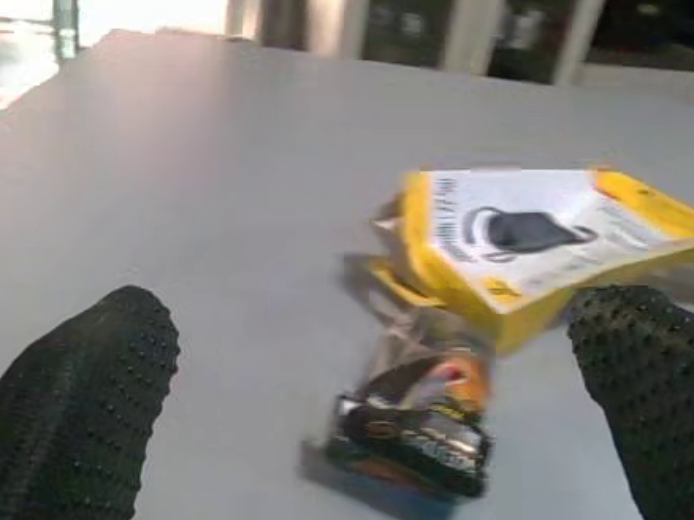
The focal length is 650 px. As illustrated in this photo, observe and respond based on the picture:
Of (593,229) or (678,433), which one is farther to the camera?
(593,229)

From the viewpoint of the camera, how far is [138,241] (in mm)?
350

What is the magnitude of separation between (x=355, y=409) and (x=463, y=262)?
5.05 inches

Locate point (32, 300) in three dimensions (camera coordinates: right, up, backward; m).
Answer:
(-0.146, -0.019, -0.293)

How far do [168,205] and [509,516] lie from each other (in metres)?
0.263

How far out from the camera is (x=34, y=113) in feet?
1.590

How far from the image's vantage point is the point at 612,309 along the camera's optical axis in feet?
0.312

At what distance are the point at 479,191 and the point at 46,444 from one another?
0.318 meters

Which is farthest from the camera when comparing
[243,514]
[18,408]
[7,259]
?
[7,259]

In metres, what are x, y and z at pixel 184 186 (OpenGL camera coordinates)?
(-0.106, 0.048, -0.418)

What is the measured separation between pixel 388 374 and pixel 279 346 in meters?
0.058

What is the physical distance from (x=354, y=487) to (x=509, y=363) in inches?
4.37

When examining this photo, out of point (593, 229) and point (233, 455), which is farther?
point (593, 229)

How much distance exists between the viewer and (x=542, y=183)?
379mm

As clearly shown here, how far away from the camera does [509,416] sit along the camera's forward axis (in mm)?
279

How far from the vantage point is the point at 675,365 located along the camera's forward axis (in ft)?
0.266

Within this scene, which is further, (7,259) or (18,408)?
(7,259)

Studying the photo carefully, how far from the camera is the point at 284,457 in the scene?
23.9 centimetres

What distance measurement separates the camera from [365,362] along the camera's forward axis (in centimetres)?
29.2

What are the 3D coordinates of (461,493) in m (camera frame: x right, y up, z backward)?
(0.038, -0.077, -0.213)

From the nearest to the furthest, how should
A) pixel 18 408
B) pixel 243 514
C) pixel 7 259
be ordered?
pixel 18 408, pixel 243 514, pixel 7 259

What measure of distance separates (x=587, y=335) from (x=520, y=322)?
8.35 inches

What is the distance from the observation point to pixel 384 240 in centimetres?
33.9
